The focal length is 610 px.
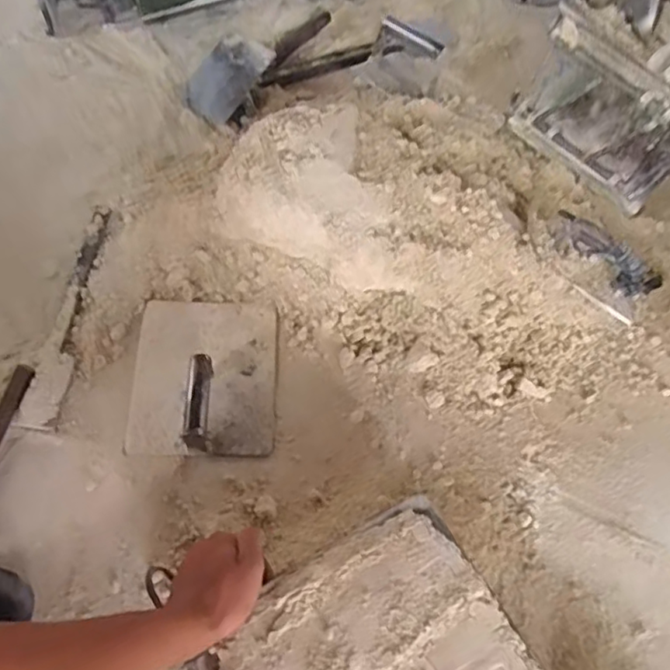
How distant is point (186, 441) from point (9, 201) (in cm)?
44.0

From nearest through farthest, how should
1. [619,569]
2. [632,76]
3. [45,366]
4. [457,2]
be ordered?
[619,569] → [45,366] → [632,76] → [457,2]

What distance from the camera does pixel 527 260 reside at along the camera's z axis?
0.765 metres

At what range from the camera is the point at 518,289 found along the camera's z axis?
76.5 cm

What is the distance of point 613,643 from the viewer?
59.5 centimetres

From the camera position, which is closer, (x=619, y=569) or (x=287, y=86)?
(x=619, y=569)

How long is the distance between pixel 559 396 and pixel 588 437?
0.196 feet

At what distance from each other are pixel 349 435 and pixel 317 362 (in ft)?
0.335

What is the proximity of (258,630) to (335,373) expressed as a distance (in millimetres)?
327

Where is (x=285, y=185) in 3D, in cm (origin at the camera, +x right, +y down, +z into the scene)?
(-5.9, -17.0, 73.5)

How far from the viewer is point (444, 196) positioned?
2.542 feet

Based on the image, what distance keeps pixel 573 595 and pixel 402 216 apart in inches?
18.31

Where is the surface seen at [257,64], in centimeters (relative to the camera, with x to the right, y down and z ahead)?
(-11.3, -38.1, 92.7)

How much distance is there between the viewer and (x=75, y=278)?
2.497 ft

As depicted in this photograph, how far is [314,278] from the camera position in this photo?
2.524ft

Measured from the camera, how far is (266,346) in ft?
2.456

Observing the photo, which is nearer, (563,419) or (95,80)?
(563,419)

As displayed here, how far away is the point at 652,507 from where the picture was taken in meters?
0.680

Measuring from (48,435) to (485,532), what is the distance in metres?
0.492

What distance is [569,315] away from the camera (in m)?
0.778

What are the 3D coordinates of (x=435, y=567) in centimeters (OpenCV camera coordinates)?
(8.6, 20.1, 50.5)

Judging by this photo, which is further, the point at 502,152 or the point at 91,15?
the point at 91,15

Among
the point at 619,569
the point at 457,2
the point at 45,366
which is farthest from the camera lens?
the point at 457,2
